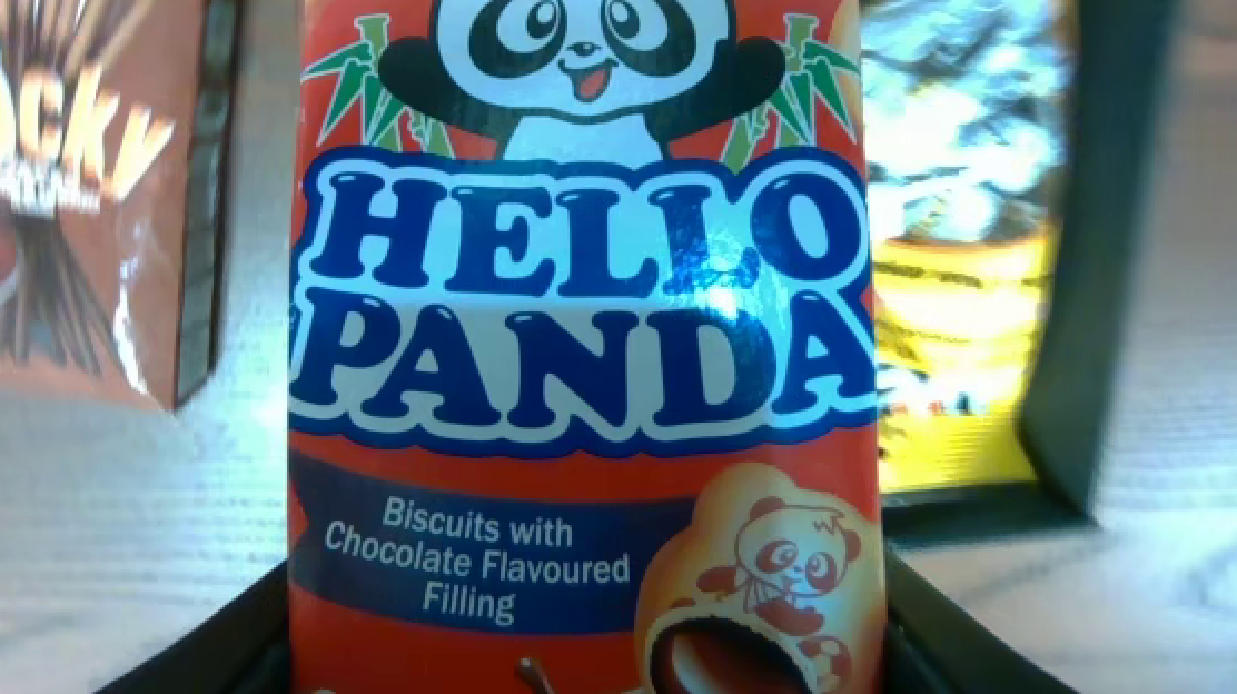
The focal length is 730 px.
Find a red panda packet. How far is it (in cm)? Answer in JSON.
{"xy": [588, 512], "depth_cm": 6.1}
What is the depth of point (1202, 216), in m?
0.268
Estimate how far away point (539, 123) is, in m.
0.067
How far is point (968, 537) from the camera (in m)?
0.203
